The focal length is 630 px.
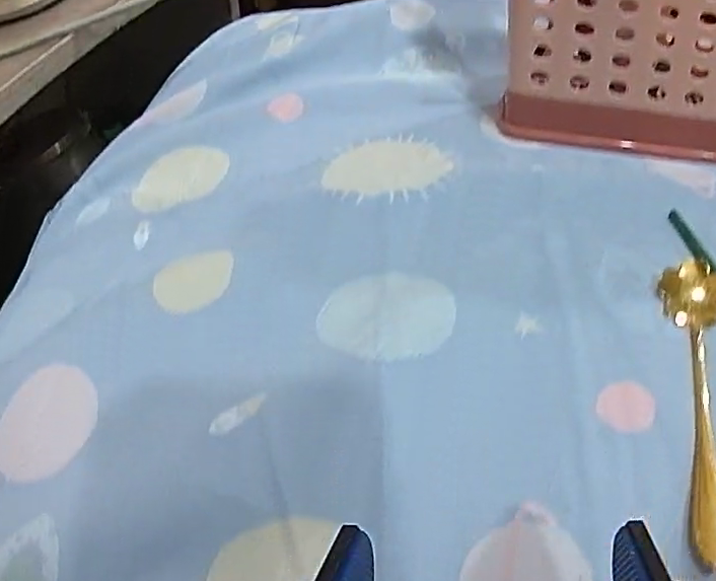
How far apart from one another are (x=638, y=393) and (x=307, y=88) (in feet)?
0.860

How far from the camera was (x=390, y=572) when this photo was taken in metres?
0.151

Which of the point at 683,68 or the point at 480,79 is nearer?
the point at 683,68

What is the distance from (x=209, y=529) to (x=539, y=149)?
8.92 inches

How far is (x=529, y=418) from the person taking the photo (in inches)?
7.07

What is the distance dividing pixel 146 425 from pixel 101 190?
0.170 meters

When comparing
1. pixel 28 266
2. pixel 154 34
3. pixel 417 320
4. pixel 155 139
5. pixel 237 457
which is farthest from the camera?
pixel 154 34

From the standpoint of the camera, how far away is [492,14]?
380mm

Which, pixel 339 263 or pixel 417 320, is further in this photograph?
pixel 339 263

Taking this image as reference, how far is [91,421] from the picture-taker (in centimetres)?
19.9

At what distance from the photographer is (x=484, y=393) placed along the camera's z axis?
18.9 cm

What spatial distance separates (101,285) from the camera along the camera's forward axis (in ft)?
0.830

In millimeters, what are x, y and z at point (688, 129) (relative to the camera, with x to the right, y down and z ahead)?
(157, -85, 270)

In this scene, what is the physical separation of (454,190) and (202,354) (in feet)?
0.421

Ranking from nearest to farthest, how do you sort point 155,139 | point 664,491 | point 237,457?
1. point 664,491
2. point 237,457
3. point 155,139

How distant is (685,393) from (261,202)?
0.635 ft

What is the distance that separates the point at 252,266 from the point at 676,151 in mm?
209

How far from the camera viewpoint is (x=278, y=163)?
0.303 m

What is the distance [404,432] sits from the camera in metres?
0.182

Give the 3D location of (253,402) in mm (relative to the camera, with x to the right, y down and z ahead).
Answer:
(-34, 35, 197)

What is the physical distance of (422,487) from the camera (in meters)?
0.168

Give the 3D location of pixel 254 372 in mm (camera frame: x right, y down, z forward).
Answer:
(-35, 26, 206)

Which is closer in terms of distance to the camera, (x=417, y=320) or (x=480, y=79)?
(x=417, y=320)
